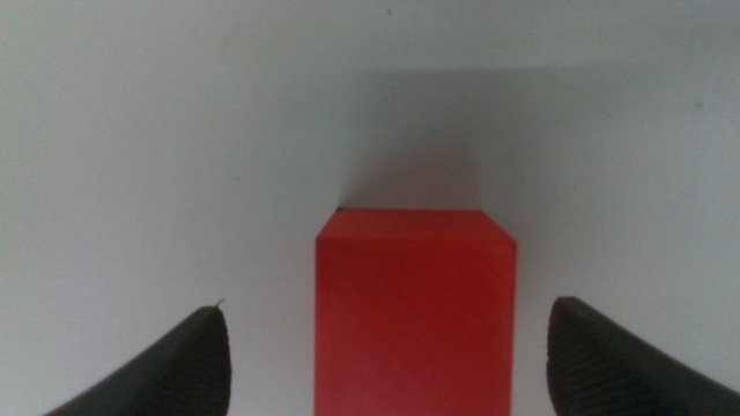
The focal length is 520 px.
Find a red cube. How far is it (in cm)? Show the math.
Position in the image: (413, 312)
Opposite edges: (316, 312), (513, 312)
Size in pixels = 513 - 316 = 197 px
Actual size ≈ 5.1 cm
Distance from the camera = focal length * actual size / size in pixels = 520 * 5.1 / 197 = 13.5 cm
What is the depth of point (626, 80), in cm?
16.5
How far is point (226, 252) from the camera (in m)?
0.176
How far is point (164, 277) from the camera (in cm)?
17.8
